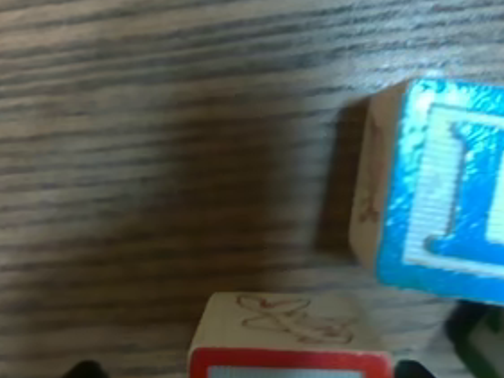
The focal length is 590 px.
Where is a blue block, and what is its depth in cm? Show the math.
Position in the image: (490, 158)
Opposite edges: (468, 298), (501, 89)
Size in the image = sqrt((501 - 468)**2 + (298 - 89)**2) = 212 px
Actual size ~ 2.9 cm
Distance = focal length * actual size / size in the image = 590 * 2.9 / 212 = 8.1 cm
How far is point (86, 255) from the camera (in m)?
0.116
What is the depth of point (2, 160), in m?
0.117
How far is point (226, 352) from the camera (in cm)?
8.3
